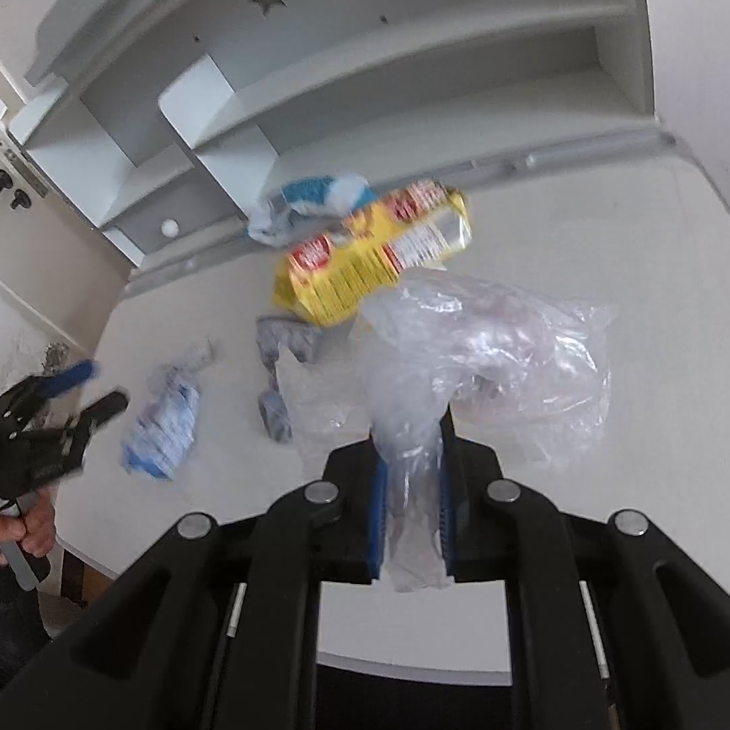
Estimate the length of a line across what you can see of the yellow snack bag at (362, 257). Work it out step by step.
Physical span ~ 15.5 cm
Endpoints: (279, 306), (463, 200)
Span in pixels = sqrt((463 - 279)**2 + (306 - 200)**2) = 212 px
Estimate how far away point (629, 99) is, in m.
0.36
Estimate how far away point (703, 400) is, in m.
0.19
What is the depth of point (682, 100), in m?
0.46
